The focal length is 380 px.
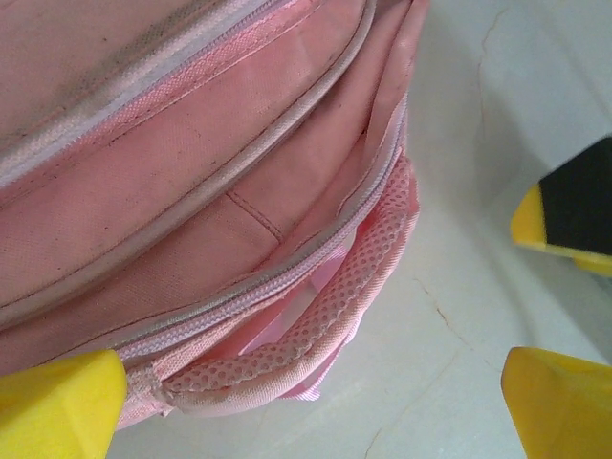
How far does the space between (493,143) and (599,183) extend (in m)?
0.123

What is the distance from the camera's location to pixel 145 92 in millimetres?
112

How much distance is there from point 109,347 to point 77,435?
28mm

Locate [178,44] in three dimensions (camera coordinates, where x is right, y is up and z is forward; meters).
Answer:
(-0.038, 0.053, 0.109)

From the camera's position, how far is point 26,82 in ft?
0.327

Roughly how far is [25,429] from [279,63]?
0.122 meters

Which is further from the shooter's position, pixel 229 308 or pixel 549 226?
pixel 549 226

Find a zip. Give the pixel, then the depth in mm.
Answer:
(239, 296), 115 mm

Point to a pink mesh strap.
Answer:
(325,320)

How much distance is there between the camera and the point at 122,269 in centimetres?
11.5

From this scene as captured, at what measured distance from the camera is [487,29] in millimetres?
316

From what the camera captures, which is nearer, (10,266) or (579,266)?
(10,266)

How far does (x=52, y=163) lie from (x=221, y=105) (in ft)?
0.173

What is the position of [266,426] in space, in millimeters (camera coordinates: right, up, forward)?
(-19, -95, 178)

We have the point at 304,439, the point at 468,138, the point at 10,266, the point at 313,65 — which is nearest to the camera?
the point at 10,266

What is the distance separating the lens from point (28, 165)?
10.0 centimetres

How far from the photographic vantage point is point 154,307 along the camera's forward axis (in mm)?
116

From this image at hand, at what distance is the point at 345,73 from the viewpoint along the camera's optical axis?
14.8cm

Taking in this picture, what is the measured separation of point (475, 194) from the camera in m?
0.268
